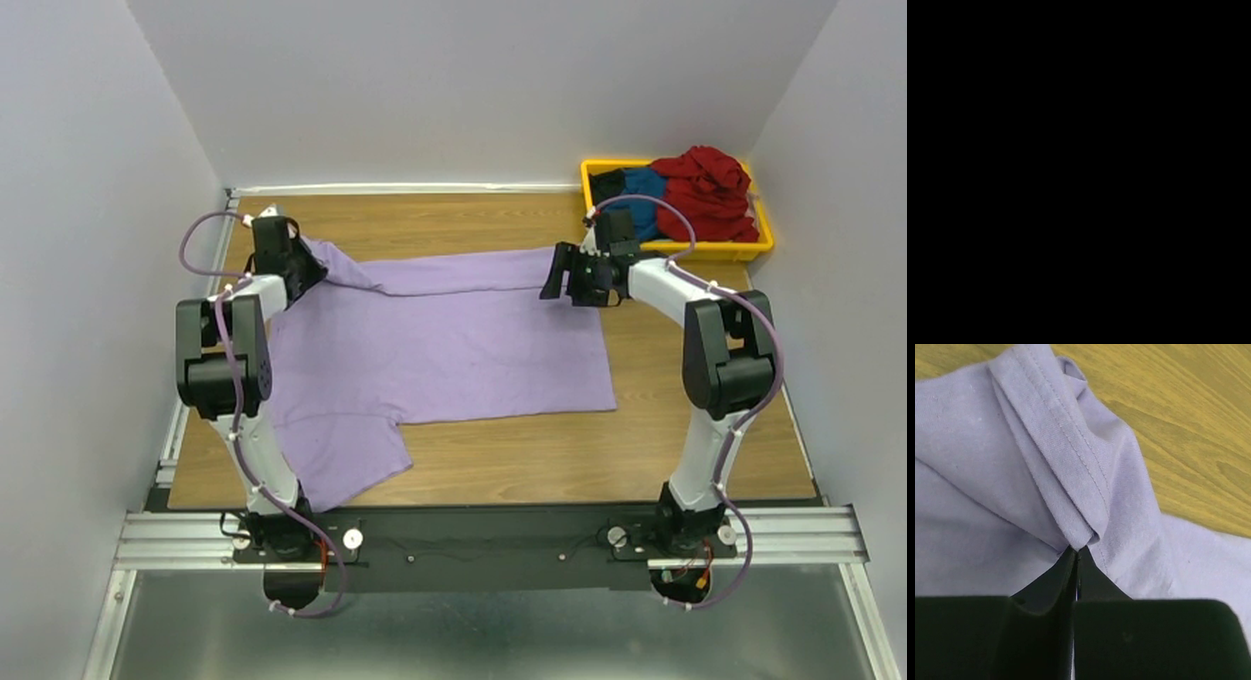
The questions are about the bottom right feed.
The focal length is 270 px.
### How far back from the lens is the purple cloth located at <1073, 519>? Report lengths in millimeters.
The purple cloth located at <1073, 519> sits about 143 millimeters away.

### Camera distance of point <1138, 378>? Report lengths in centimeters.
20 centimeters or so.

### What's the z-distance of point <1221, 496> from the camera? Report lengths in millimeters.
Depth: 245 millimeters.

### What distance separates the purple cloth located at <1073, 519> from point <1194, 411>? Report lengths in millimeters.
Best guess: 153 millimeters.

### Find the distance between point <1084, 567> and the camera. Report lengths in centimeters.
Its depth is about 11 centimeters.

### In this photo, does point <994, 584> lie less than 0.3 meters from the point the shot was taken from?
Yes

